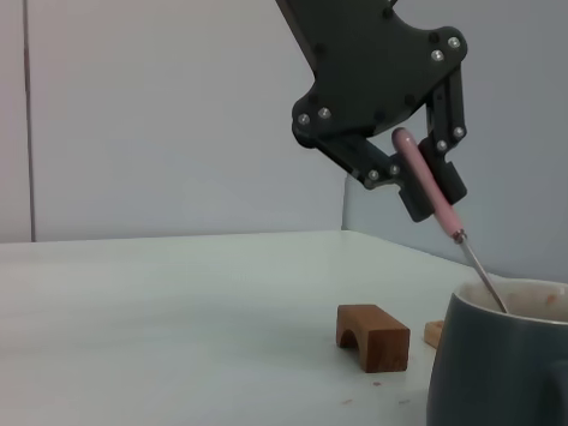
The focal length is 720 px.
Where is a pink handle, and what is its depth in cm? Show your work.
Location: (402, 141)
Edge pixels: (397, 130), (457, 233)
Span in the image = √((457 − 397)² + (233 − 130)²) = 119 px
Real span ≈ 5.8 cm
Distance from the camera = focal length × real span ÷ span in the image = 720 × 5.8 ÷ 119 = 35.1 cm
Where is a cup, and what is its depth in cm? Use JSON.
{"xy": [533, 393], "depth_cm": 29.5}
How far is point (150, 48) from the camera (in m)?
0.835
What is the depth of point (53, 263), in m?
0.722
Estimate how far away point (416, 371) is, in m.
0.481
